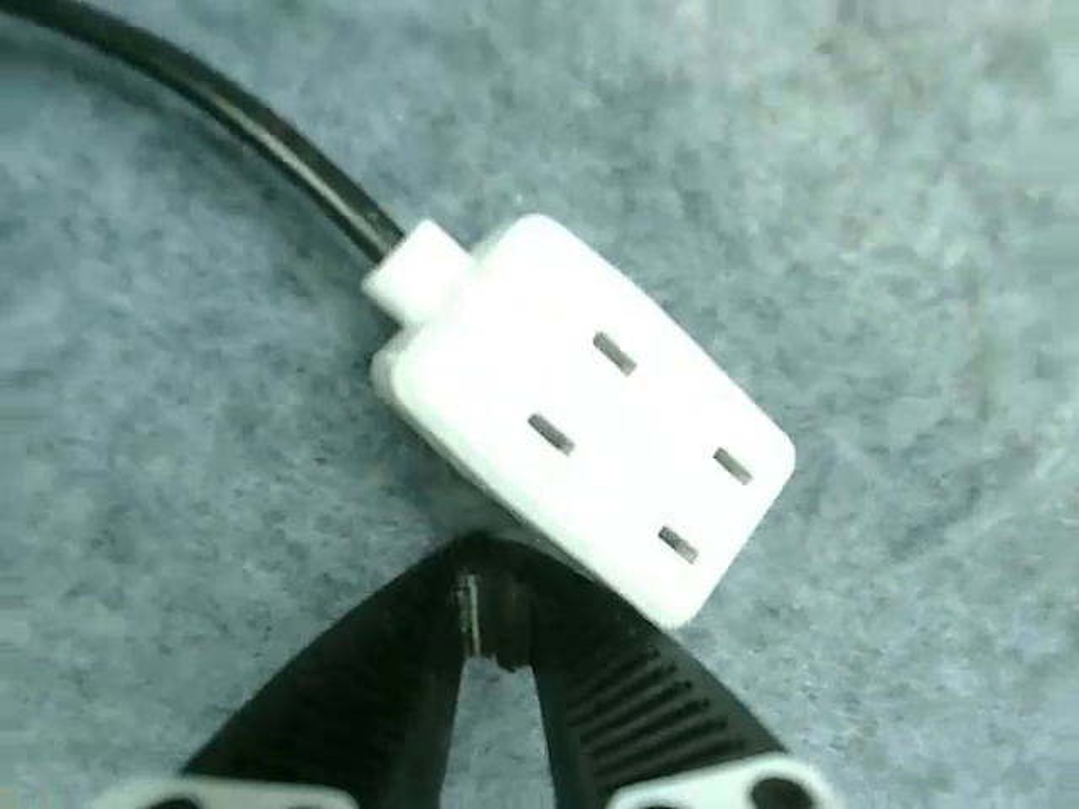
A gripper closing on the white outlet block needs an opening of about 1 inch.
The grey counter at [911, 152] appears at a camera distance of 4 inches.
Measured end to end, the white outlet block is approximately 2 inches.
